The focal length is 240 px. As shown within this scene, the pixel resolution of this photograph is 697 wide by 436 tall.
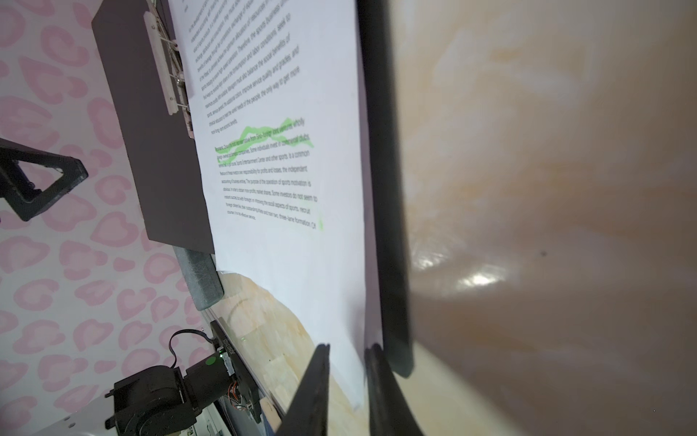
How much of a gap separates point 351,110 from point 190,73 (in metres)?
0.195

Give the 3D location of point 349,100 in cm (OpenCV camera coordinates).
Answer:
(0.1, -3.6, 8.1)

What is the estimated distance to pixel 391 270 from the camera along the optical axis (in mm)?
96

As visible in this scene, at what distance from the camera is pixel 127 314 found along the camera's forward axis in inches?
22.49

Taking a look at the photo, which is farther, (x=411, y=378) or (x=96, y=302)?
(x=96, y=302)

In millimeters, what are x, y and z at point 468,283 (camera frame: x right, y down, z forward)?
(38, 19, 75)

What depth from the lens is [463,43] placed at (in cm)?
6.0

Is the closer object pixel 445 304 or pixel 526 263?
pixel 526 263

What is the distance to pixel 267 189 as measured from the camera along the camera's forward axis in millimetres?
143

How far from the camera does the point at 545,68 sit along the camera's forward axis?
0.167ft

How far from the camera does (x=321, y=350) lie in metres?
0.086

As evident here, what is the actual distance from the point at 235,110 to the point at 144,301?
655mm

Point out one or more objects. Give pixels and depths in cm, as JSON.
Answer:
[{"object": "files", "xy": [278, 169], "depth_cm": 12.6}]

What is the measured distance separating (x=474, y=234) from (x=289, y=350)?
0.195 meters

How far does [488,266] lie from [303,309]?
0.353ft

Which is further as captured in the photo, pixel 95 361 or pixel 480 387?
pixel 95 361

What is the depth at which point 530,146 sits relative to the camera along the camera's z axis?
0.184 feet

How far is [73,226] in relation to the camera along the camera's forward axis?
490 millimetres
